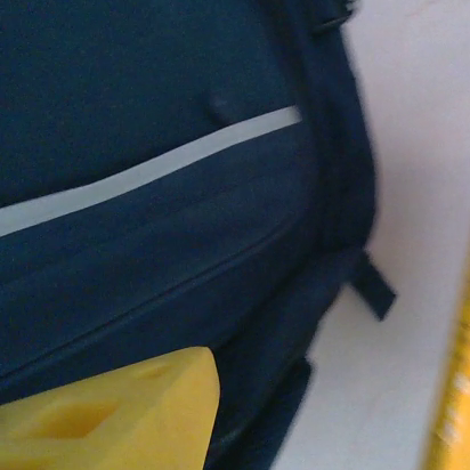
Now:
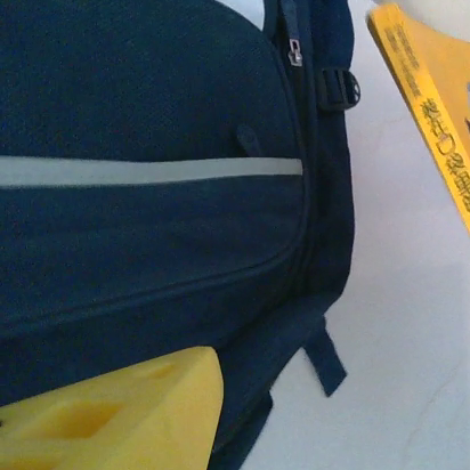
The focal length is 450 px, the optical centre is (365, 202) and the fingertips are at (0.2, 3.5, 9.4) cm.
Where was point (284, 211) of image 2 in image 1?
[282, 170]
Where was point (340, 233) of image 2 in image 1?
[361, 171]
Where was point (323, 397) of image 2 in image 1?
[376, 322]
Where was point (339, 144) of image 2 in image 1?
[341, 68]
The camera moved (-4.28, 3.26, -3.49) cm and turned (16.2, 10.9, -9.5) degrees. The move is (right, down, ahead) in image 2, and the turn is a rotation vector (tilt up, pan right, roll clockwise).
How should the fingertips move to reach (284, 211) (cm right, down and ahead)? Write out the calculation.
Match in image 1: (282, 170)
Lens distortion: small
Corrected for the turn = (282, 170) rotated by (-16.2, -10.9, 9.5) degrees = (183, 278)
Parallax in x = 183 - 284 = -101 px
Pixels from centre = 183 - 365 = -182 px
Depth = (focal length × move right - pixels from centre × move ahead) / parallax = (450 × (-4.28) - (-182) × (-3.49)) / (-101) = (-1926 - 635.18) / (-101) = -2561.18 / (-101) = 25.4 cm
Right of the camera = (x - centre x) × depth / focal length = (284 - 365) × 25.4 / 450 = -4.6 cm
Down from the camera = (y - centre y) × depth / focal length = (211 - 202) × 25.4 / 450 = 0.5 cm
From the fingertips = (right, down, depth) - fingertips = (-4.6, 0.5, 25.4) - (0.2, 3.5, 9.4) = (-4.8, -3.0, 16.0) cm
Would the fingertips close on that exact spot? no
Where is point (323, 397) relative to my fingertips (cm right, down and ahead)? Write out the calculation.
Match in image 1: (376, 322)
Lens distortion: small
Corrected for the turn = (376, 322) rotated by (-16.2, -10.9, 9.5) degrees = (250, 470)
Parallax in x = 250 - 323 = -73 px
Pixels from centre = 250 - 365 = -115 px
Depth = (focal length × move right - pixels from centre × move ahead) / parallax = (450 × (-4.28) - (-115) × (-3.49)) / (-73) = (-1926 - 401.35) / (-73) = -2327.35 / (-73) = 31.9 cm
Right of the camera = (x - centre x) × depth / focal length = (323 - 365) × 31.9 / 450 = -3.0 cm
Down from the camera = (y - centre y) × depth / focal length = (397 - 202) × 31.9 / 450 = 13.8 cm
From the fingertips = (right, down, depth) - fingertips = (-3.0, 13.8, 31.9) - (0.2, 3.5, 9.4) = (-3.2, 10.3, 22.5) cm
Would the fingertips close on that exact spot? no
